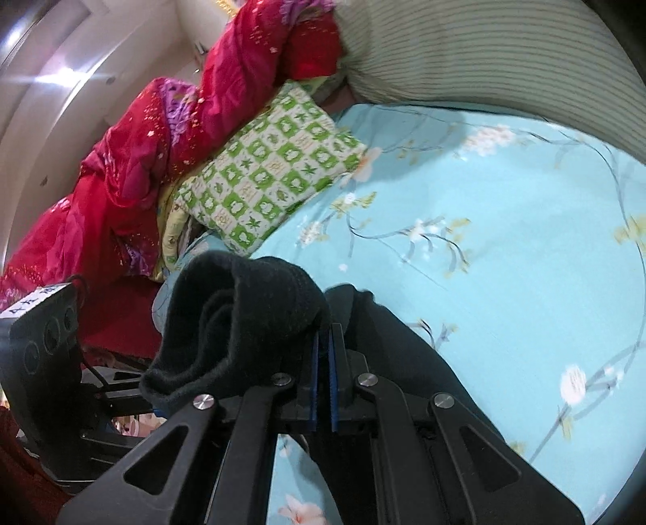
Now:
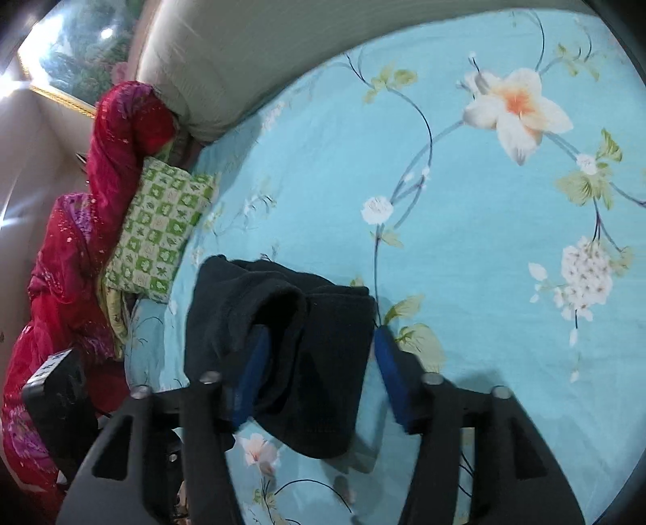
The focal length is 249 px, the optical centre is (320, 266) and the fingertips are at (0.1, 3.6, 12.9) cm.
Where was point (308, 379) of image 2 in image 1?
out of view
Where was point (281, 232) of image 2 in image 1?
[465, 318]
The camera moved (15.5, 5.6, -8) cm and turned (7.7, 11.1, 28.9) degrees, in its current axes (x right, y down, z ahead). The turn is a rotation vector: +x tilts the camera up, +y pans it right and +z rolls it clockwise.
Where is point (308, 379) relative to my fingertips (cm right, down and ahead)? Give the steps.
Match in image 1: out of view, so can't triangulate
Depth ≈ 15.2 cm
Right of the camera ≈ -0.8 cm
Down from the camera ≈ 7.4 cm
Offset = (right, down, depth) - fingertips = (-0.8, 7.4, 15.2) - (0.1, 3.6, 12.9) = (-0.9, 3.8, 2.3) cm
If I closed now, would that point be between the fingertips? no
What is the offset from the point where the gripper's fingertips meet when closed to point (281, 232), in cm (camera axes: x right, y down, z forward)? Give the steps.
Match in image 1: (465, 318)
Lens distortion: too large to triangulate
Depth ≈ 29.6 cm
Right of the camera ≈ -4.7 cm
Down from the camera ≈ -4.2 cm
Offset = (right, down, depth) - fingertips = (-4.7, -4.2, 29.6) - (0.1, 3.6, 12.9) = (-4.8, -7.8, 16.7) cm
If I closed now, would that point be between the fingertips? no
